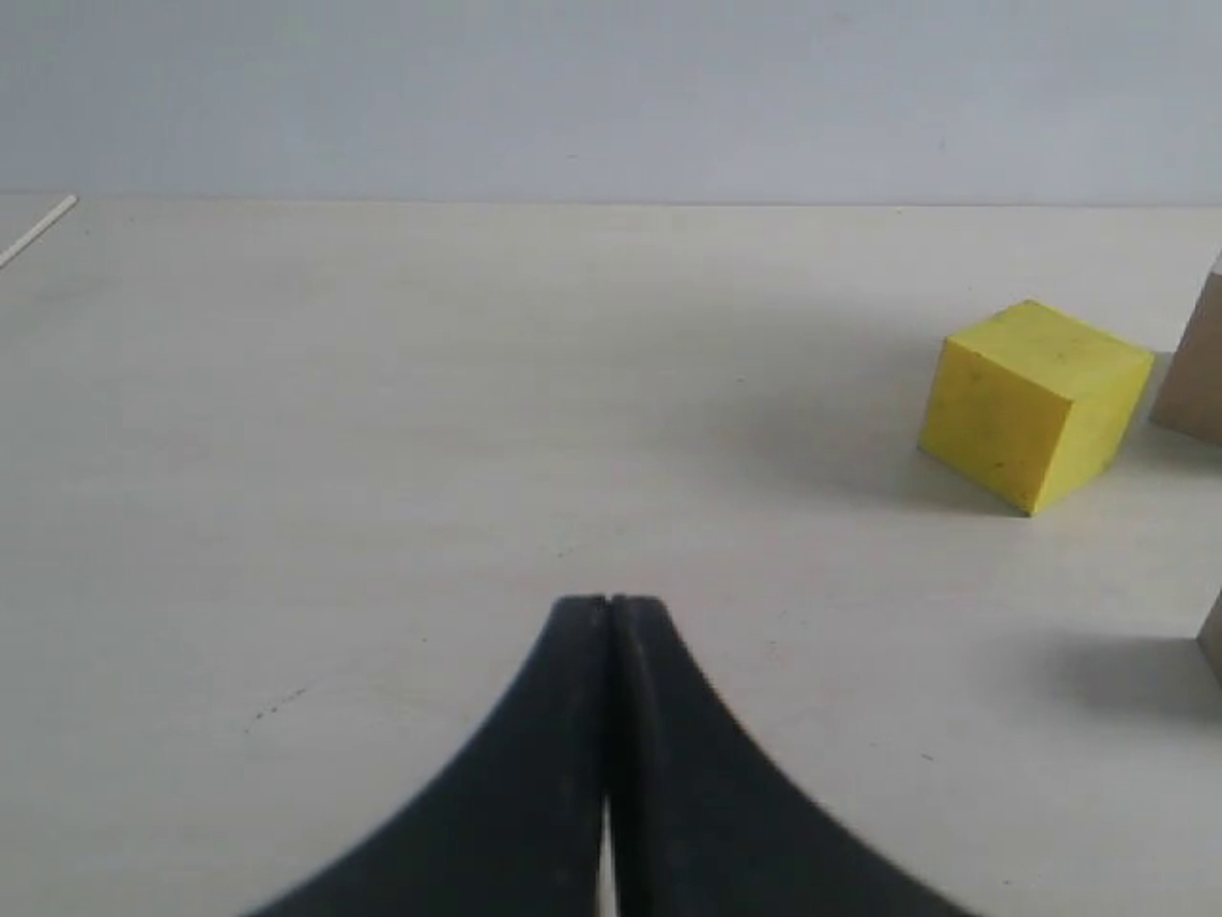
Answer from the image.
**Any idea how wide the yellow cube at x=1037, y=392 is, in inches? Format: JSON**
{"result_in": 3.3}

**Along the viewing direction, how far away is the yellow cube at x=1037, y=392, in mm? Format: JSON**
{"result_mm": 374}

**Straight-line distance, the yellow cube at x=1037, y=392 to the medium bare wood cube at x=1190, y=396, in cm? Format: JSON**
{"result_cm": 11.7}

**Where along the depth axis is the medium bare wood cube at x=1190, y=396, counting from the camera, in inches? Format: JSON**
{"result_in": 17.2}

